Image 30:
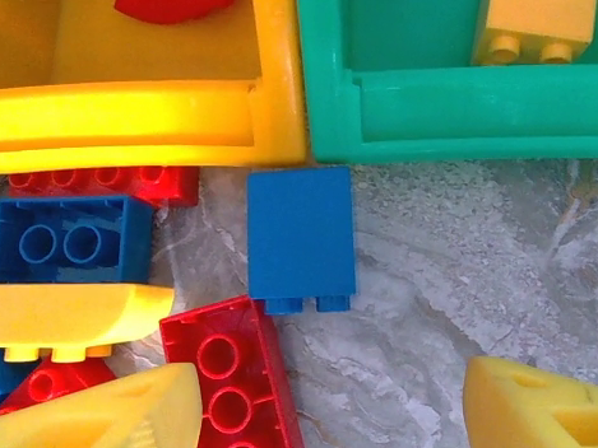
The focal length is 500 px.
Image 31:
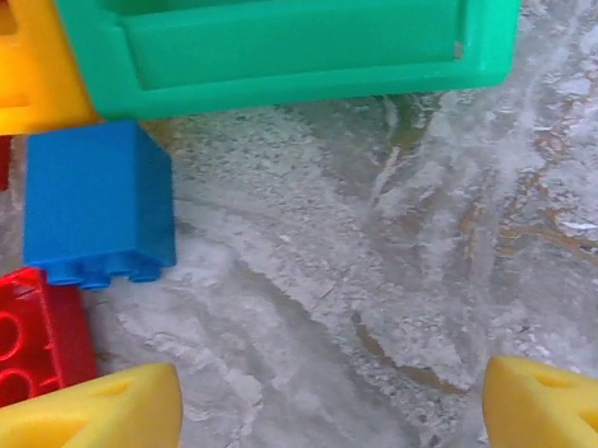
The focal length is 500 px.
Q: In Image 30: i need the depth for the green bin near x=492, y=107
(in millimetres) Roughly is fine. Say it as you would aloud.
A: One hundred thirty-six millimetres.
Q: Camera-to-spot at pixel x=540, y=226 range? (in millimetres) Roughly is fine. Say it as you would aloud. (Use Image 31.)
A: One hundred fifty-five millimetres.
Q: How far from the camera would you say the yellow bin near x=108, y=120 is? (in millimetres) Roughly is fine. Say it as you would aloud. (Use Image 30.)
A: One hundred fifty-five millimetres.
